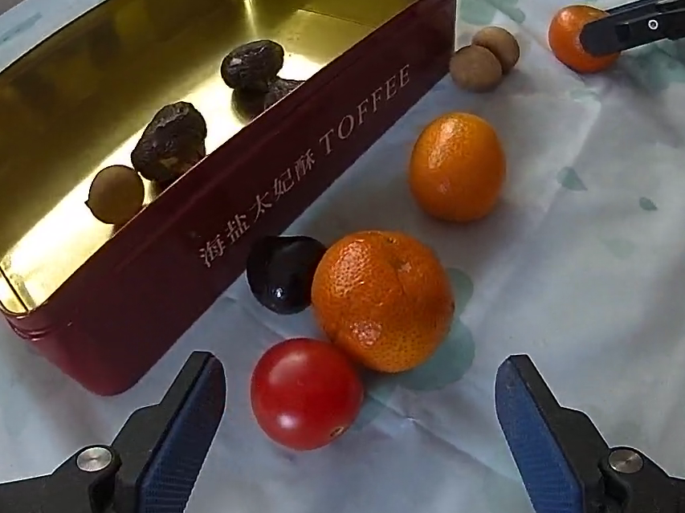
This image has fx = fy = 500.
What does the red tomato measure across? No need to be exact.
3 centimeters.
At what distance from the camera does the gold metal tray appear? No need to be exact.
23 centimeters.
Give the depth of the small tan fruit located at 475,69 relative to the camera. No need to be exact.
22 centimeters.
